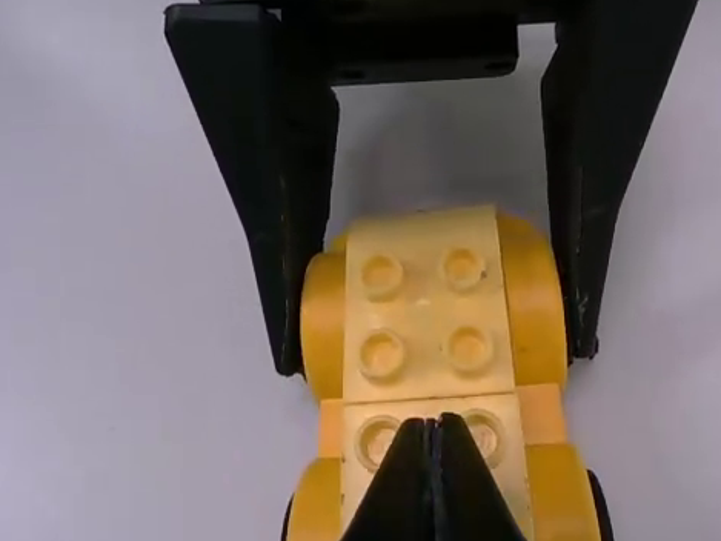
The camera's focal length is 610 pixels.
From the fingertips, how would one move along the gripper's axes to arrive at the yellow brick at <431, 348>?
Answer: Approximately 0.001 m left, 0.000 m up and 0.026 m forward.
